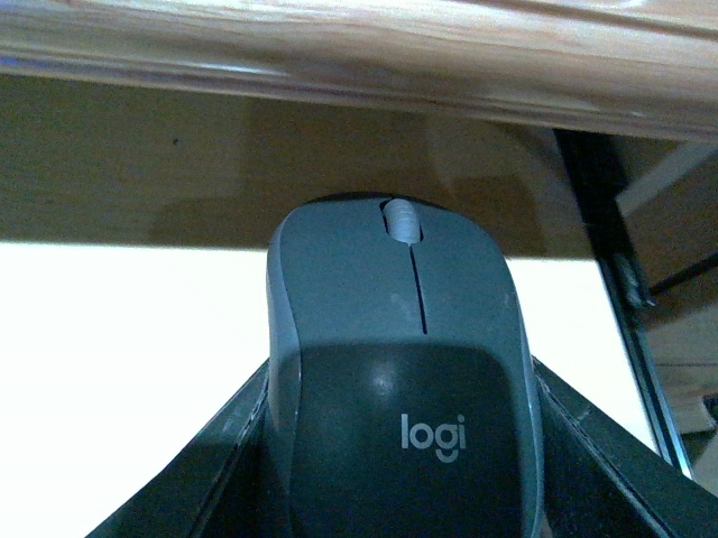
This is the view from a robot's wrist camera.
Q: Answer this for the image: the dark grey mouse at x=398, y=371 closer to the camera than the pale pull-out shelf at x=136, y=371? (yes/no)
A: yes
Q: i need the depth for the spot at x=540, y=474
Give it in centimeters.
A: 7.9 centimeters
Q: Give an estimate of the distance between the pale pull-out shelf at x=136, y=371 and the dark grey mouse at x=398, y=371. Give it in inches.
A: 2.7 inches
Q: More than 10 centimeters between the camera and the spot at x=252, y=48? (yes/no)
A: no
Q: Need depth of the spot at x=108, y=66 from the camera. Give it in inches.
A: 2.8 inches
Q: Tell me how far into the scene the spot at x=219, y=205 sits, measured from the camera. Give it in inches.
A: 5.2 inches
